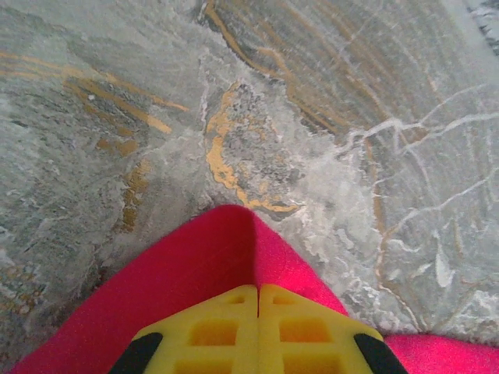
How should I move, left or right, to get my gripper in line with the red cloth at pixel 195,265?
That's left.
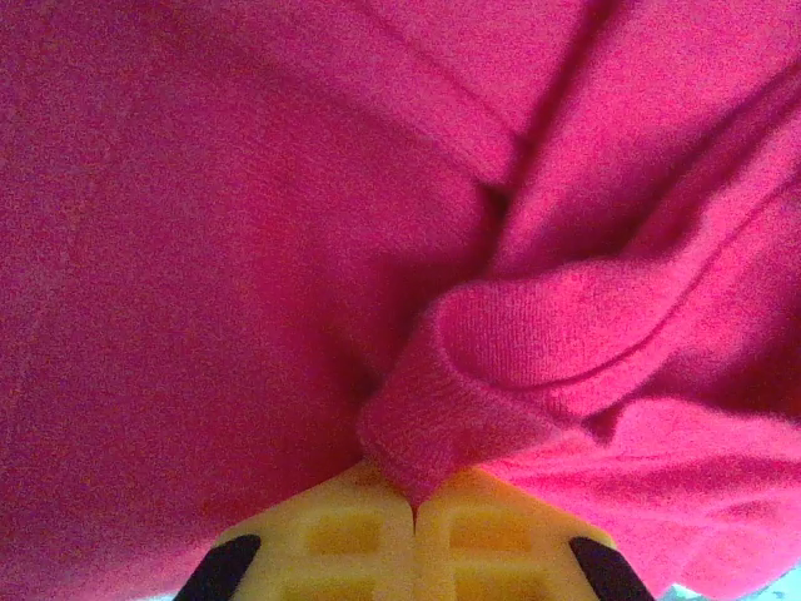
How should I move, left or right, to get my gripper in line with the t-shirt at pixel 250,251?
That's left.
